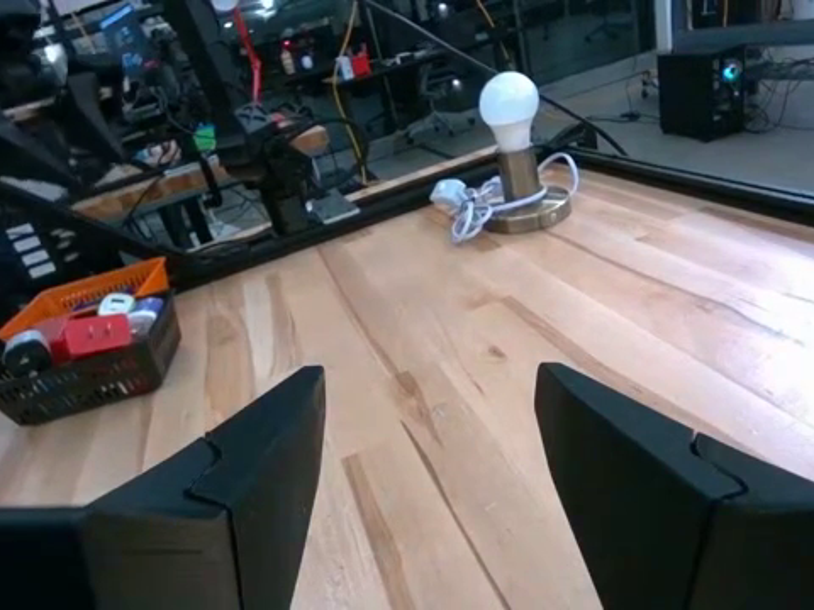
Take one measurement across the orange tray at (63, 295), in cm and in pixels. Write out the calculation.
Physical size ≈ 16.8 cm
Edge pixels: (8, 320), (165, 272)
Size in the image = sqrt((165 - 8)^2 + (320 - 272)^2) = 164 px
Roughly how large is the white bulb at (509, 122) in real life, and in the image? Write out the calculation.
Physical size ≈ 8.2 cm
Edge pixels: (509, 72), (509, 151)
Size in the image = 151 - 72 = 79 px
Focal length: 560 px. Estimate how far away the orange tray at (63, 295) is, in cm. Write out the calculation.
Distance = focal length * physical size / size in the image = 560 * 16.8 / 164 = 57.4 cm
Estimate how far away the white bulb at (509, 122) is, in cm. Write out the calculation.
Distance = focal length * physical size / size in the image = 560 * 8.2 / 79 = 58.1 cm
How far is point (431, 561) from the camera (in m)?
0.258
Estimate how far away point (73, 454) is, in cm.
42.1
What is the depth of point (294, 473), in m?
0.084
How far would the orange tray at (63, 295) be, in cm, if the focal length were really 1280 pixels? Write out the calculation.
Distance = focal length * physical size / size in the image = 1280 * 16.8 / 164 = 131.1 cm
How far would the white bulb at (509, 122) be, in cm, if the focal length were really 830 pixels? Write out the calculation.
Distance = focal length * physical size / size in the image = 830 * 8.2 / 79 = 86.2 cm
